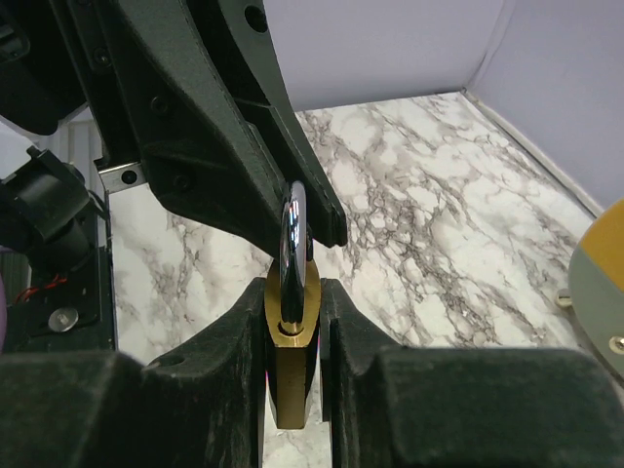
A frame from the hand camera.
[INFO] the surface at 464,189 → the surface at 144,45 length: 59 cm
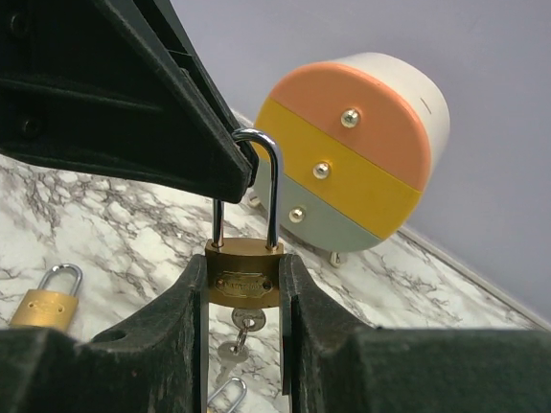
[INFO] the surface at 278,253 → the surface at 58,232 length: 39 cm
